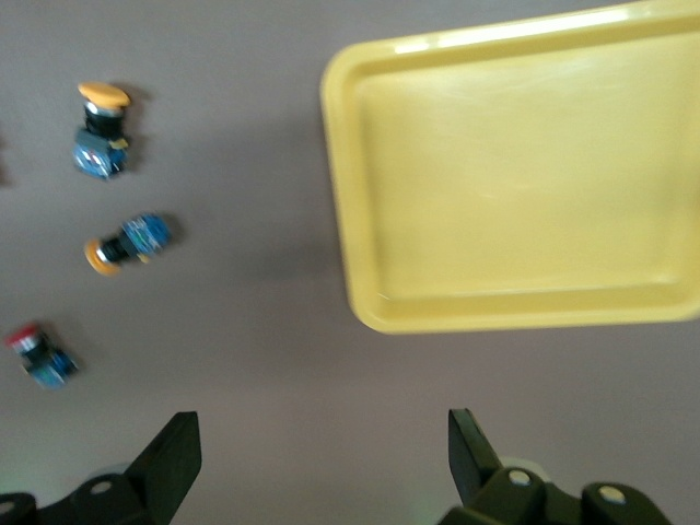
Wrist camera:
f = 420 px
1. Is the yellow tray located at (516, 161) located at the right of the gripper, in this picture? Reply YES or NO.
YES.
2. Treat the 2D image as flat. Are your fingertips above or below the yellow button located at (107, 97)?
Below.
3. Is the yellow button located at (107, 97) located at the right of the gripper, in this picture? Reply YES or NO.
NO.
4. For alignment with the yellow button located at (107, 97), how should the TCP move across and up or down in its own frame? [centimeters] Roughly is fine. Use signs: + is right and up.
[-20, 18]
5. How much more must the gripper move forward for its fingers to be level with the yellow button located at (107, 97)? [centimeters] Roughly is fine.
23
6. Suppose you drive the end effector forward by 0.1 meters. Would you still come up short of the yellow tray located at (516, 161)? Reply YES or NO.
YES.
